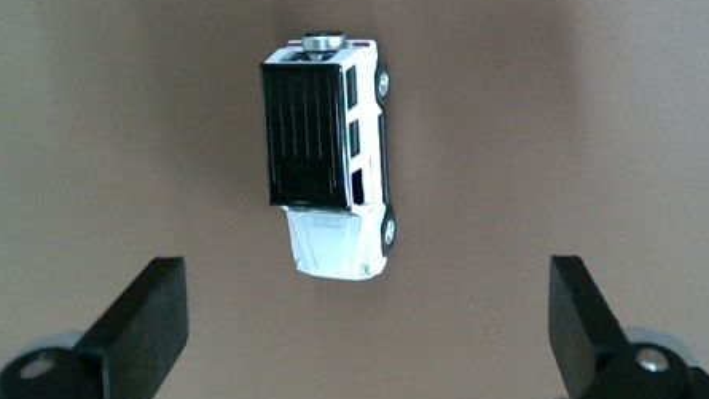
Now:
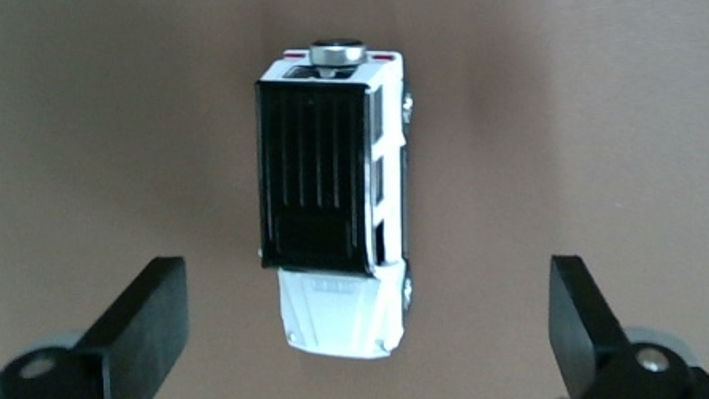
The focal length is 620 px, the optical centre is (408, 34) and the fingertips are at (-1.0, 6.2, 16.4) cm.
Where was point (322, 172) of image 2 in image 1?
[309, 132]
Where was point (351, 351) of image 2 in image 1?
[342, 274]
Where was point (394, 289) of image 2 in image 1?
[374, 225]
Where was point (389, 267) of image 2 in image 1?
[368, 206]
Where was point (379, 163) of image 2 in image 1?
[354, 125]
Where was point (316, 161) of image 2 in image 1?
[304, 124]
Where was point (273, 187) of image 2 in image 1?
[274, 143]
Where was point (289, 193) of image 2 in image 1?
[286, 148]
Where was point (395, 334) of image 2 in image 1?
[378, 261]
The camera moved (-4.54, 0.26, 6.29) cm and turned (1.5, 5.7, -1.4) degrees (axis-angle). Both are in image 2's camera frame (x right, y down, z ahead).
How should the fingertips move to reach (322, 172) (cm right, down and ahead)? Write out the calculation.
Same point in image 1: (309, 132)
Lens distortion: small
Corrected for the turn = (309, 132) rotated by (-1.5, -5.7, 1.4) degrees = (241, 148)
Shift in x = 241 - 322 = -81 px
Pixels from centre = 241 - 408 = -167 px
Depth = (focal length * move right - pixels from centre * move ahead) / shift = (620 * (-4.54) - (-167) * 6.29) / (-81) = (-2814.8 - (-1050.43)) / (-81) = -1764.37 / (-81) = 21.8 cm
Right of the camera = (x - centre x) * depth / focal length = (322 - 408) * 21.8 / 620 = -3.0 cm
Down from the camera = (y - centre y) * depth / focal length = (172 - 34) * 21.8 / 620 = 4.9 cm
From the fingertips = (right, down, depth) - fingertips = (-3.0, 4.9, 21.8) - (-1.0, 6.2, 16.4) = (-2.0, -1.3, 5.4) cm
Would closing now pinch that exact spot? no
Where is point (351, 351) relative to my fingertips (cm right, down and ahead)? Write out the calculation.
Same point in image 1: (342, 274)
Lens distortion: small
Corrected for the turn = (342, 274) rotated by (-1.5, -5.7, 1.4) degrees = (271, 294)
Shift in x = 271 - 351 = -80 px
Pixels from centre = 271 - 408 = -137 px
Depth = (focal length * move right - pixels from centre * move ahead) / shift = (620 * (-4.54) - (-137) * 6.29) / (-80) = (-2814.8 - (-861.73)) / (-80) = -1953.07 / (-80) = 24.4 cm
Right of the camera = (x - centre x) * depth / focal length = (351 - 408) * 24.4 / 620 = -2.2 cm
Down from the camera = (y - centre y) * depth / focal length = (351 - 34) * 24.4 / 620 = 12.5 cm
From the fingertips = (right, down, depth) - fingertips = (-2.2, 12.5, 24.4) - (-1.0, 6.2, 16.4) = (-1.2, 6.3, 8.0) cm
Would closing now pinch that exact spot? no
